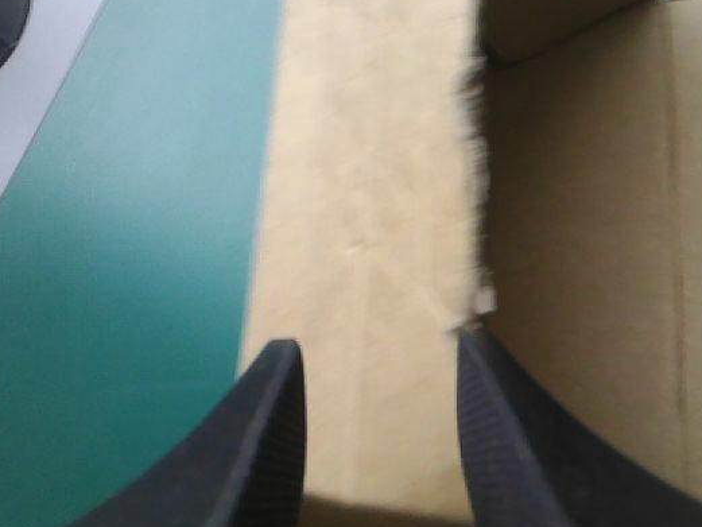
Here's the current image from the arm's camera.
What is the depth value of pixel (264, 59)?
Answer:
Its depth is about 500 mm.
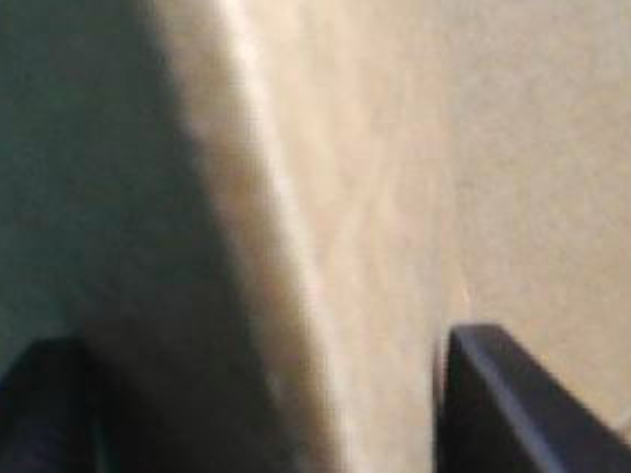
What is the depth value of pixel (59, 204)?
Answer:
Its depth is about 105 mm.
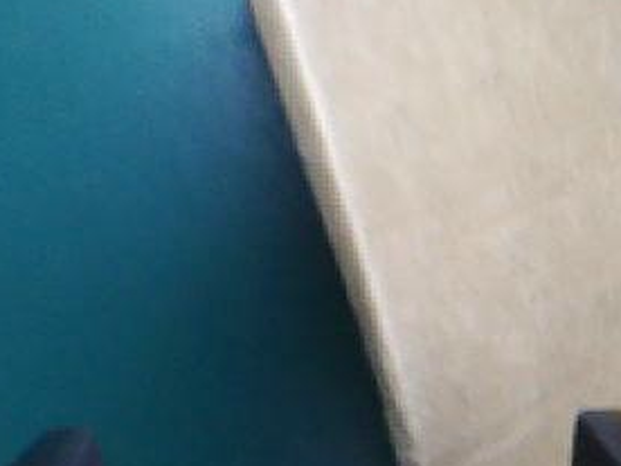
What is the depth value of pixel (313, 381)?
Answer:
Its depth is about 250 mm.
